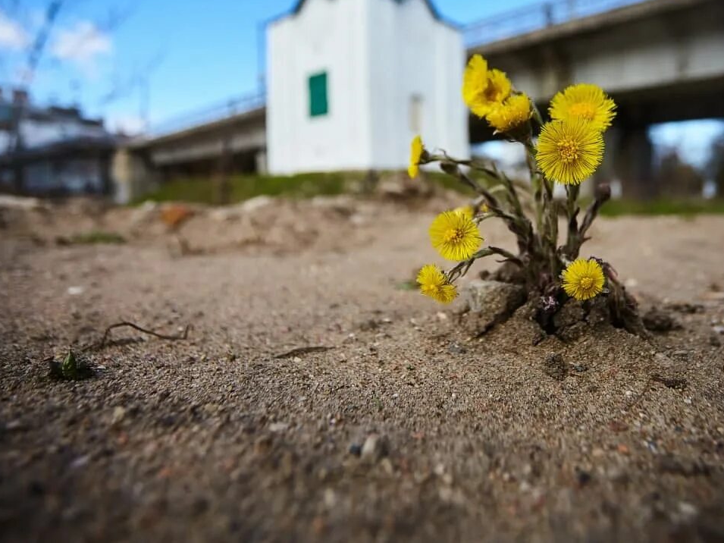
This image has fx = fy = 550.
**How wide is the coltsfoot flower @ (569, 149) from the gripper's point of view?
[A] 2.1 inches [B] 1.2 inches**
[B]

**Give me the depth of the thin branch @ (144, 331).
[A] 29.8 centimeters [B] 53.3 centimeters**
[A]

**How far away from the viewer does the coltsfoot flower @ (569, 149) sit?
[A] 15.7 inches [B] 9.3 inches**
[B]

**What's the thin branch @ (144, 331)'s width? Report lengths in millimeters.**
3 millimeters

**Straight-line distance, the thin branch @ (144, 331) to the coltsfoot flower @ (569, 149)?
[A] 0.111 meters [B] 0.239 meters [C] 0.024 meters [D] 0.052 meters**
[B]

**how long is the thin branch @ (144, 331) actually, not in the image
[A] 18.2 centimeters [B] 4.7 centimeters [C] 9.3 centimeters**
[B]

